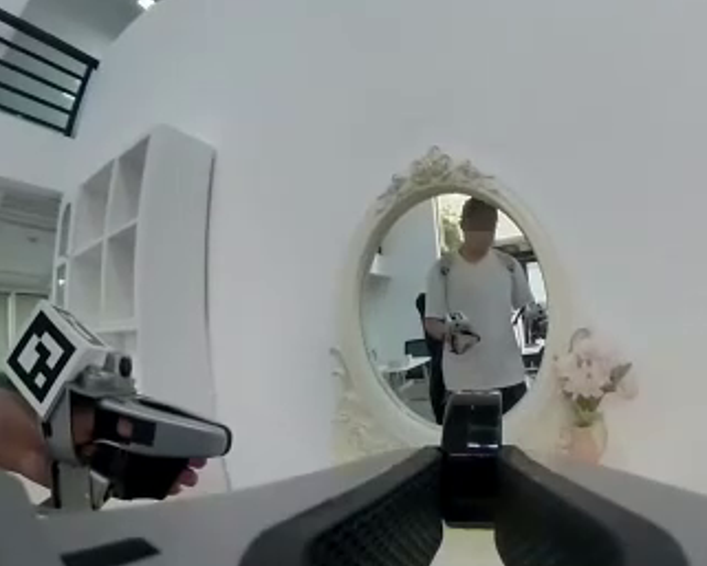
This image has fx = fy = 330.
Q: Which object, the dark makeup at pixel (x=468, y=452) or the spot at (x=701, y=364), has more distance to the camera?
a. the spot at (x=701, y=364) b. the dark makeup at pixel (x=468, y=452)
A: a
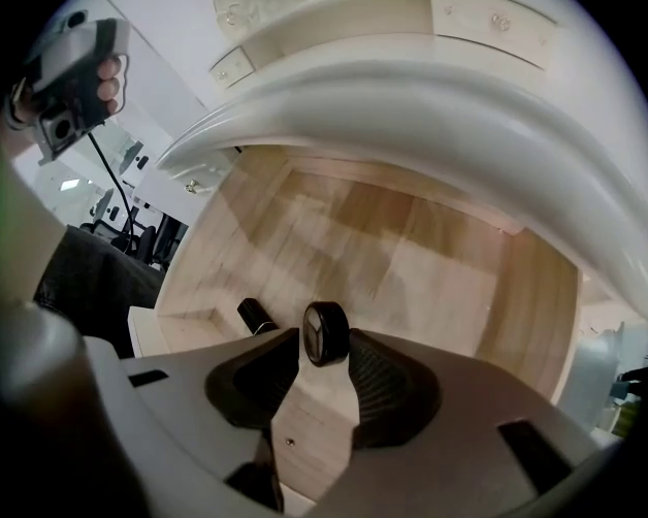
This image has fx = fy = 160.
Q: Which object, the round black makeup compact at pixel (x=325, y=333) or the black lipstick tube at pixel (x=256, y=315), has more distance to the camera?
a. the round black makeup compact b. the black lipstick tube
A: b
